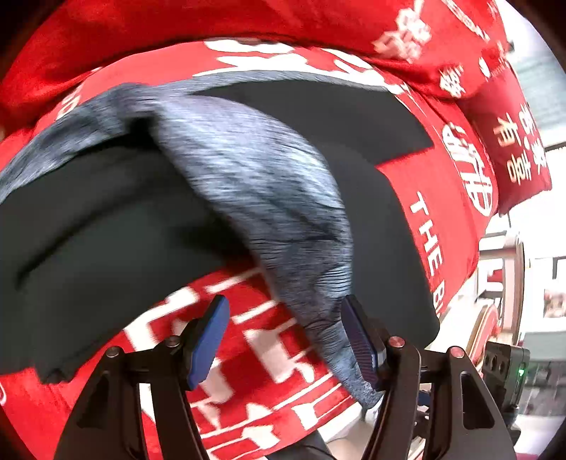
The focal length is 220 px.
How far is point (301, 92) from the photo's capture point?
0.195m

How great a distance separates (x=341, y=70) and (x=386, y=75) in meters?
0.162

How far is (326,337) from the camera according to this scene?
141 millimetres

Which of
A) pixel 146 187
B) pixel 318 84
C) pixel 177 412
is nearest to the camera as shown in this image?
pixel 177 412

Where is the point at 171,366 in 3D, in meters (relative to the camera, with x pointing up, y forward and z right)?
(-0.044, 0.060, -0.040)

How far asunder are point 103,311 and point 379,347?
16.0cm

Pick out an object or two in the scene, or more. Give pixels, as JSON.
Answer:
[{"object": "grey patterned waistband", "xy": [255, 184]}]

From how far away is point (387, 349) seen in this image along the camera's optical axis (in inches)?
2.88

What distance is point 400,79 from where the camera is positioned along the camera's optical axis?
0.344 metres

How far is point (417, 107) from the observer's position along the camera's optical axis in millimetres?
335

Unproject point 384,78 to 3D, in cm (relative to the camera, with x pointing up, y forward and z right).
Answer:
(31.7, 30.3, 19.2)

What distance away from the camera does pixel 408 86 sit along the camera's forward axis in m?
0.349

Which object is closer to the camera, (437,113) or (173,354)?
(173,354)

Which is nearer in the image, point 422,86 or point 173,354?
point 173,354

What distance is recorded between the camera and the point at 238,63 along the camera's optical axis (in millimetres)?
179

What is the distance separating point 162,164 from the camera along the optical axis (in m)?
0.132

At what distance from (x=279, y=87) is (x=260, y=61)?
0.057 m

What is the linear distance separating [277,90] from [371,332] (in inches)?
8.69
